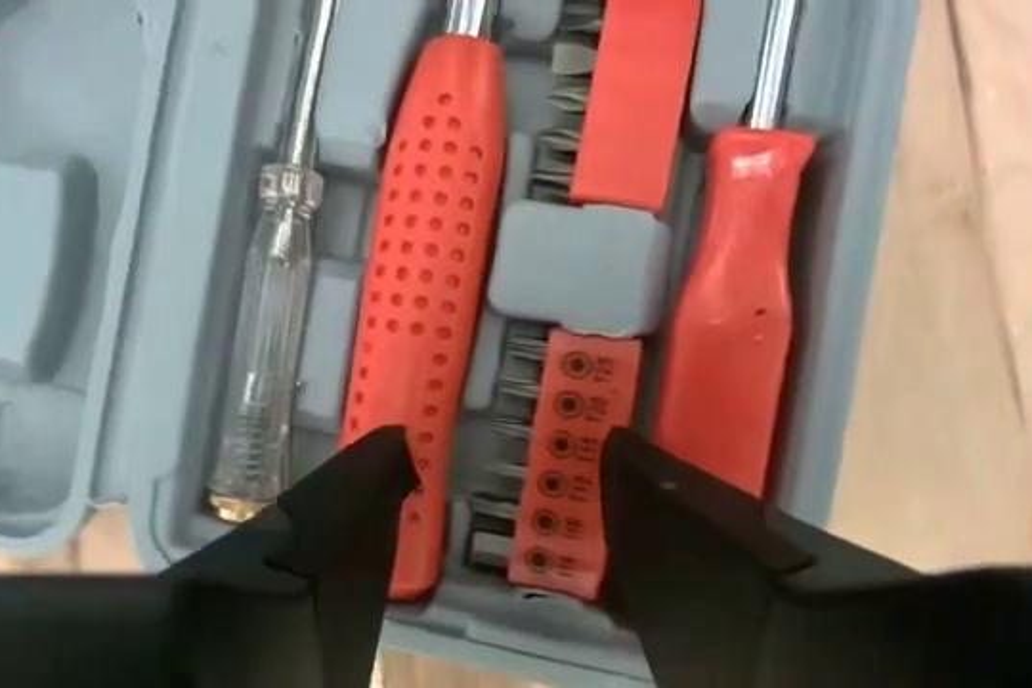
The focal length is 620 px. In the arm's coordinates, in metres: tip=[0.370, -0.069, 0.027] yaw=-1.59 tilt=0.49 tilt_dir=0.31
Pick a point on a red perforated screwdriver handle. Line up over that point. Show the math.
Red perforated screwdriver handle: pixel (442, 171)
Going straight down, the gripper lands at: (507, 457)
Gap right in the image ~ -0.010 m
Gap up in the image ~ 0.050 m
Image right, in the arm's axes = (cos(yaw), sin(yaw)) = (cos(-1.59), sin(-1.59)) = (-0.019, -1.000)
Image up, in the arm's axes = (-sin(yaw), cos(yaw)) = (1.000, -0.019)
Move = gap right * image right + gap up * image up = -0.010 * (-0.019, -1.000) + 0.050 * (1.000, -0.019) = (0.050, 0.009) m
New position = tip + move = (0.370, -0.069) + (0.050, 0.009) = (0.420, -0.060) m
Length of the move = sqrt(0.050**2 + 0.009**2) = 0.051 m
Lined up before the move (within 0.02 m)? 0.051 >= 0.02, so no
